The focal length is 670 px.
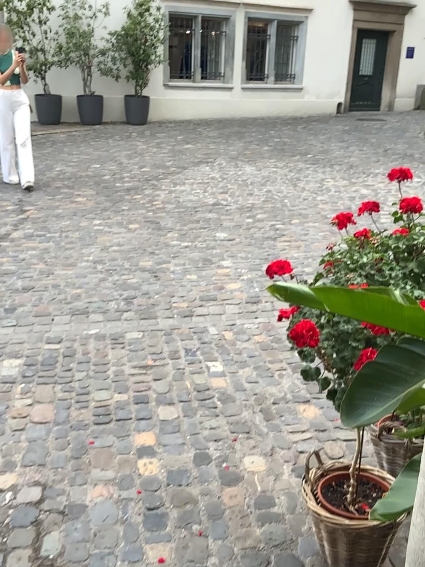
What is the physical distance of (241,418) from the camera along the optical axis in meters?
3.00

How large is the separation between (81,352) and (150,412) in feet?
2.62

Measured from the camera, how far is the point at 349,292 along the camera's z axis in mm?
1319

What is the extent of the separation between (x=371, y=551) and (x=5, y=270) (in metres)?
3.73

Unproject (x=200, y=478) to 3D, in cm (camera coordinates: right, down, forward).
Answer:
(-4, 75, 256)

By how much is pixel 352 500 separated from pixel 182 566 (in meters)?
0.58

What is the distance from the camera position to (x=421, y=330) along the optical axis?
1269mm

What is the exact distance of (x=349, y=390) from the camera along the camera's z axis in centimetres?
141

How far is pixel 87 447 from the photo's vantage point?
9.13 ft

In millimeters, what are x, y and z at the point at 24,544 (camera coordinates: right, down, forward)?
(-620, 860, 2186)

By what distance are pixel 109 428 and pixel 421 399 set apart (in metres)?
1.62

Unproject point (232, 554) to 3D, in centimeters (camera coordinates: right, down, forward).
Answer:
(6, 88, 215)

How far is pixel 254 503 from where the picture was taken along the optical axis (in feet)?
7.89

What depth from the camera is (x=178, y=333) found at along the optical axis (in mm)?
3938

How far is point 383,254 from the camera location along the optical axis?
2.05m

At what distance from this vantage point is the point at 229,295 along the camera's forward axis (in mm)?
4480
